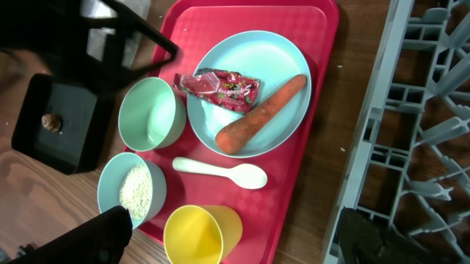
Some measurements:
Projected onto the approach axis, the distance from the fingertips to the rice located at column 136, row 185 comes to 25 cm.
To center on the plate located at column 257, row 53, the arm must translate right.
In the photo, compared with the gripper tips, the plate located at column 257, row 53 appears higher.
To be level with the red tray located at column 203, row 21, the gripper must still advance 38 cm.
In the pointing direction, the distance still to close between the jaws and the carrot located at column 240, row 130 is 21 cm.
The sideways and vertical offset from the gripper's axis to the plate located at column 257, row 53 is 3 cm right and 3 cm up.
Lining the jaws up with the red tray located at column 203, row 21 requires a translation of 5 cm left and 7 cm up.
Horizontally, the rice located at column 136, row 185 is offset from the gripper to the left.
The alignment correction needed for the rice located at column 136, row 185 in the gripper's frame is 16 cm left and 17 cm down.
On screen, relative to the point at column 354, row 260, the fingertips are higher.
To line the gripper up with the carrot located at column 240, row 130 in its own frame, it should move 1 cm right and 6 cm down.
